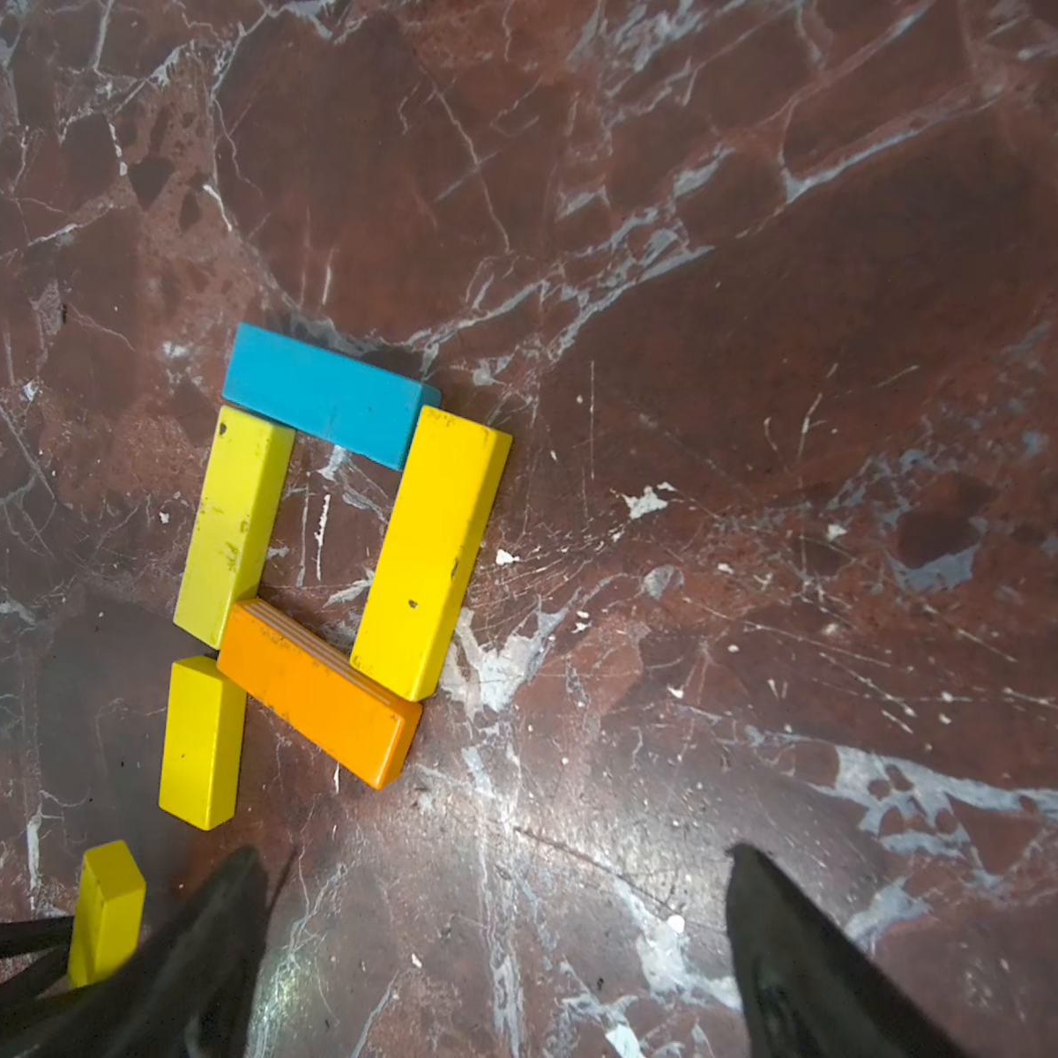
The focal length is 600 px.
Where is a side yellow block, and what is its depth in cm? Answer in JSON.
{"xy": [114, 887], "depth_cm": 24.2}
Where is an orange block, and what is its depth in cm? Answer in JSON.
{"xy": [290, 670], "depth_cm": 22.7}
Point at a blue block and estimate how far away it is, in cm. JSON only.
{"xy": [308, 387], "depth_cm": 22.2}
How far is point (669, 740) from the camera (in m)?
0.183
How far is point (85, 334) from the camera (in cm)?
29.9
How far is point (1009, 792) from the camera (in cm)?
14.8
